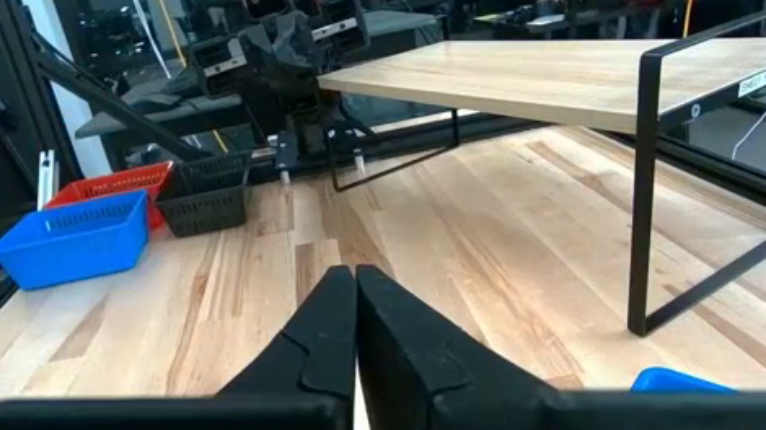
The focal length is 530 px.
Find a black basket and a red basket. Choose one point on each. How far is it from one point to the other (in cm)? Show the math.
Black basket: at (204, 194), depth ≈ 61.3 cm
Red basket: at (74, 194), depth ≈ 72.4 cm
Difference across the image ≈ 20.1 cm
Depth difference = 72.4 - 61.3 = 11.1 cm
Straight-line distance = √(difference across the image² + depth difference²) = √(20.1² + 11.1²) = 23.0 cm
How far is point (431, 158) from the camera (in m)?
0.719
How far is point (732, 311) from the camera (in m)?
0.341
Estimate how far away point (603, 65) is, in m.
0.408
